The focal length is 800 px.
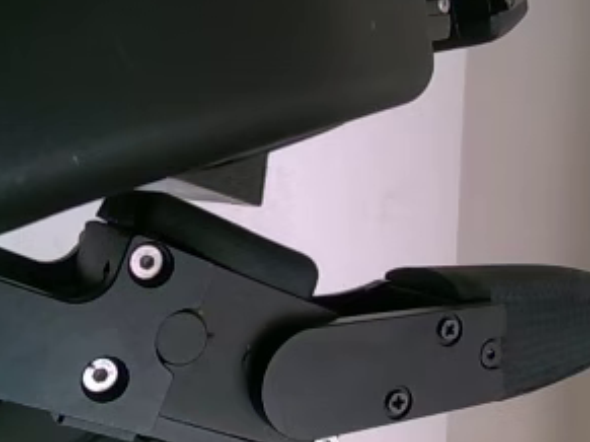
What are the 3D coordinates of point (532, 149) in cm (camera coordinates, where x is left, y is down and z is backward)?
(-19.9, -6.0, -65.7)

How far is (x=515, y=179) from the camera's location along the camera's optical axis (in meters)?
0.665

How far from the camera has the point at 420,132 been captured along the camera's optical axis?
1.685 feet

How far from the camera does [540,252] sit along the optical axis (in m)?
0.663

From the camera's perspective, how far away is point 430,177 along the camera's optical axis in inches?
21.02

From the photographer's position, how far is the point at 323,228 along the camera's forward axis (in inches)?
15.59

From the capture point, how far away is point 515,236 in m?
0.671

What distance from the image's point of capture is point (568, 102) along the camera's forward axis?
63.9cm

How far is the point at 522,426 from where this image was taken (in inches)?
27.04

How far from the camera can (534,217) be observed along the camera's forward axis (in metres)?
0.662
